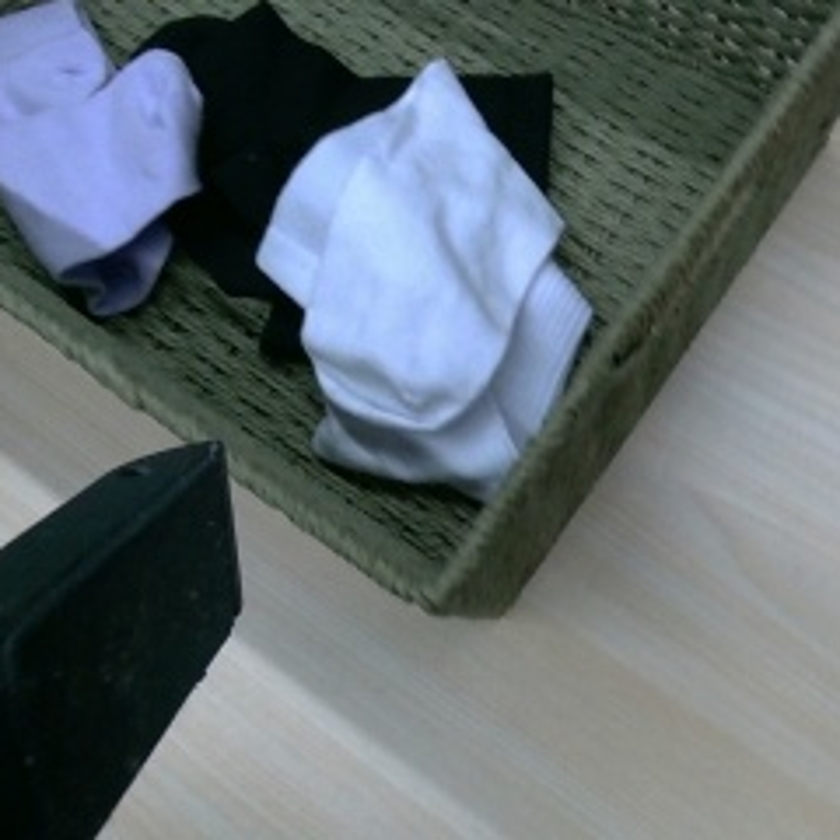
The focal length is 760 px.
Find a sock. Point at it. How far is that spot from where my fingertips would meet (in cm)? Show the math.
Where the fingertips would meet: pixel (597, 478), depth: about 11.2 cm
Sock: pixel (89, 166), depth: about 31.3 cm
Forward = object depth - fingertip depth = 31.3 - 11.2 = 20.1 cm
Right of the fingertips: about -19.4 cm
Down from the fingertips: about -11.4 cm
Total distance = sqrt(forward^2 + right^2 + down^2) = sqrt(20.1^2 + (-19.4)^2 + (-11.4)^2) = 30.2 cm
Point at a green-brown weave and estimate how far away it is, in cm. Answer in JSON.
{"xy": [701, 82], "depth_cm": 34.5}
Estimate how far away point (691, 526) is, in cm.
29.2
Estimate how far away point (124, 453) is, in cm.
31.3
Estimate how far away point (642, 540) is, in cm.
29.2
